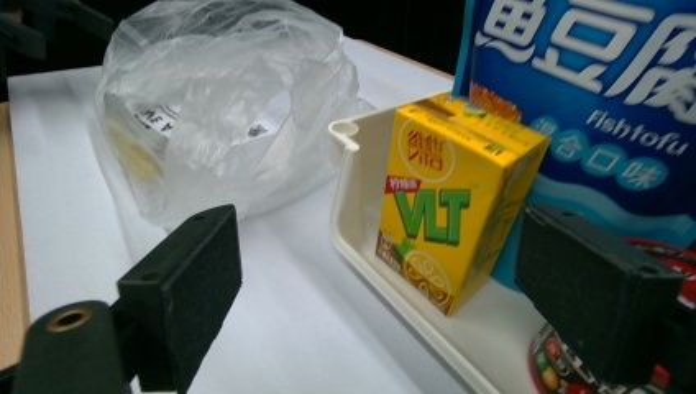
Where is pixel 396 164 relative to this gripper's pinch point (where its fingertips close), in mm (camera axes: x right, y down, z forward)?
(18, -27, 84)

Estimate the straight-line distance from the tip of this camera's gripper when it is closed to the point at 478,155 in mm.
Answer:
70

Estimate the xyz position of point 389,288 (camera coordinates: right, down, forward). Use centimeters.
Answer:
(2.4, 5.0, 19.8)

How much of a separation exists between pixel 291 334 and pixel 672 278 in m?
0.177

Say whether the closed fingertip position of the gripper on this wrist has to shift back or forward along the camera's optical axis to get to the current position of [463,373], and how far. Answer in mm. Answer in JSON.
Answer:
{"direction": "forward", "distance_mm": 59}

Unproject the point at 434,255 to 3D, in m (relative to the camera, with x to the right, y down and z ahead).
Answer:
(0.049, 0.032, 0.200)

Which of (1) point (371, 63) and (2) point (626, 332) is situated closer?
(2) point (626, 332)

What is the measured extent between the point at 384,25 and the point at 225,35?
1.263 metres

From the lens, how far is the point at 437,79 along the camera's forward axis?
0.519 metres

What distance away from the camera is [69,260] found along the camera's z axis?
0.774ft

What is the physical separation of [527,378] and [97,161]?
0.373 meters

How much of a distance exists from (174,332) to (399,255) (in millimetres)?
173

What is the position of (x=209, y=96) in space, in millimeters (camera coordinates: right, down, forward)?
(-84, -63, 218)

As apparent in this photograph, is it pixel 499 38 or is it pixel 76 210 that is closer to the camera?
pixel 499 38

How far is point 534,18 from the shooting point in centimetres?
18.6

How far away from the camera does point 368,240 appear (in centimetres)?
25.6

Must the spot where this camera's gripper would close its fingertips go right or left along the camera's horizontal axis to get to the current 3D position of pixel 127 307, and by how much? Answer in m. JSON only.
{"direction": "left", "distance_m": 0.048}

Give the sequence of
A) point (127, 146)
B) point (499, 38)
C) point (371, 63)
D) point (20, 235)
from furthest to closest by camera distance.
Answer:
point (371, 63), point (127, 146), point (20, 235), point (499, 38)

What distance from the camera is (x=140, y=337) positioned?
63 mm

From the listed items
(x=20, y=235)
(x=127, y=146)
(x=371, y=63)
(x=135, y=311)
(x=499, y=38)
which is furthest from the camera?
(x=371, y=63)

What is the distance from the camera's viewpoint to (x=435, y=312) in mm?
214

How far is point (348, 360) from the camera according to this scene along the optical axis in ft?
0.631

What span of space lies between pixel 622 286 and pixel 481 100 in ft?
0.562

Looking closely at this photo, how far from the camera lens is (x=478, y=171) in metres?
0.158

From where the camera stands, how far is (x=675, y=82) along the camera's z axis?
0.461 feet

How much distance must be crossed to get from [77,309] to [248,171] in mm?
165
